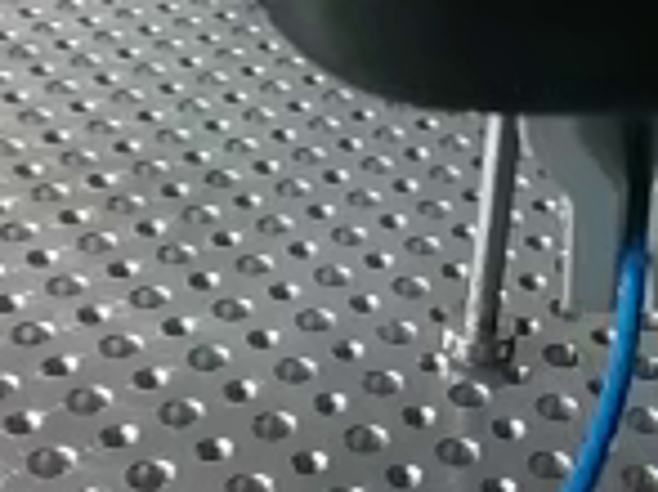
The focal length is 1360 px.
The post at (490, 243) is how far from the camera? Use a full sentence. Seen from the camera, the post at (490, 243) lies at a depth of 30.3 centimeters.
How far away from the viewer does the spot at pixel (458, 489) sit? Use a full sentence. Measured from the camera, the spot at pixel (458, 489) is 28.0 centimeters away.
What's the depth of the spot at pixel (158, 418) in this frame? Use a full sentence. The range from the camera to the spot at pixel (158, 418) is 30.0 centimeters.
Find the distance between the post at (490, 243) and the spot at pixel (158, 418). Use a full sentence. The segment joining the post at (490, 243) and the spot at pixel (158, 418) has a length of 8.1 centimeters.
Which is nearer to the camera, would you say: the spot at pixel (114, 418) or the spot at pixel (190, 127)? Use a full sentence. Of the spot at pixel (114, 418) and the spot at pixel (190, 127), nearest the camera position is the spot at pixel (114, 418).
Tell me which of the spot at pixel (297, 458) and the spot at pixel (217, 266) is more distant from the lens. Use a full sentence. In terms of distance to the camera, between the spot at pixel (297, 458) and the spot at pixel (217, 266) the larger belongs to the spot at pixel (217, 266).
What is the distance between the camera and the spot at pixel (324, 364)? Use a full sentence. Measured from the camera, the spot at pixel (324, 364) is 31.6 centimeters away.
